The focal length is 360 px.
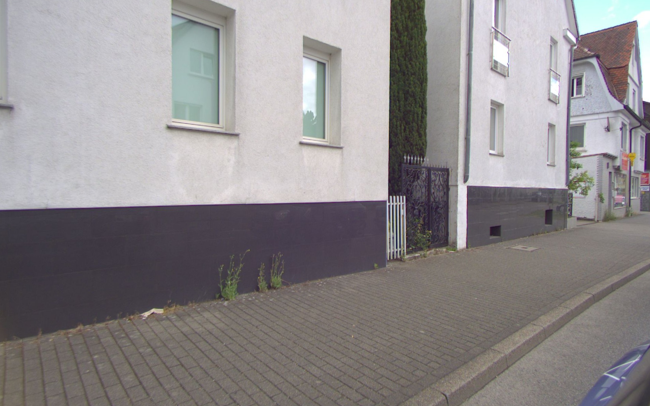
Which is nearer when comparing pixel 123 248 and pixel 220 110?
pixel 123 248

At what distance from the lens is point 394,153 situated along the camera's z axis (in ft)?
25.6

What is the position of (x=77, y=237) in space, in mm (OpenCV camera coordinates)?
(-2314, 313, 3394)

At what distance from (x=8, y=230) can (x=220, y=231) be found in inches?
76.0

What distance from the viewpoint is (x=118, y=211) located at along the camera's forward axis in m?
3.64

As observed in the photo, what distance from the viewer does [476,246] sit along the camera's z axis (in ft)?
29.1

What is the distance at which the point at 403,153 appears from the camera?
7761 millimetres

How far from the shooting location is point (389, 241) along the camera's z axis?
22.5ft

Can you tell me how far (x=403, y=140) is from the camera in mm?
7721

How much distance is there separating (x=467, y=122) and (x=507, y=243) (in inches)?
133

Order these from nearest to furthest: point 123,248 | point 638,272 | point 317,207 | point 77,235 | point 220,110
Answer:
point 77,235 < point 123,248 < point 220,110 < point 317,207 < point 638,272

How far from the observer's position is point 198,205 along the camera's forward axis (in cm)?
418

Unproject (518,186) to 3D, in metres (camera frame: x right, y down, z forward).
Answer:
(5.72, -0.47, 10.76)

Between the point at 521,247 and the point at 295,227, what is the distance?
6767 millimetres

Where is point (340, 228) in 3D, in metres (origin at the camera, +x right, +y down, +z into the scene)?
(0.24, 0.37, 5.69)

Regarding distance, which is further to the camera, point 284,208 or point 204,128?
point 284,208

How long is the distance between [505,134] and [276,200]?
25.8 feet

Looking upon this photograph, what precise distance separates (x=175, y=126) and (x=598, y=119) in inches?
971

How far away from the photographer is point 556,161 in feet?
43.4

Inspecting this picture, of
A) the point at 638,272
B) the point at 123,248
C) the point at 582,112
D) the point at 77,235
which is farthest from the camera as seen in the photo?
the point at 582,112

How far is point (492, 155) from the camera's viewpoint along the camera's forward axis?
31.4 feet

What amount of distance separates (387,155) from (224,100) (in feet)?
13.7

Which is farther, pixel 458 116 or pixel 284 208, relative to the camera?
pixel 458 116
